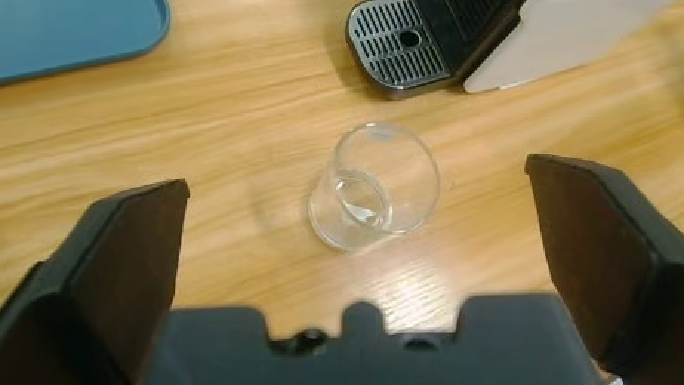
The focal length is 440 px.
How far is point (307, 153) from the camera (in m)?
0.343
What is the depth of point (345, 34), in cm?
35.6
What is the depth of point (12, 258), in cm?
27.0
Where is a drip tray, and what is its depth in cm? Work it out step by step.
Position in the image: (390, 40)
Endpoints: (370, 0), (415, 88)
Size in pixels = sqrt((415 - 370)^2 + (88 - 0)^2) = 99 px
Actual size: about 8.4 cm
Depth = focal length * actual size / size in pixels = 440 * 8.4 / 99 = 37.3 cm
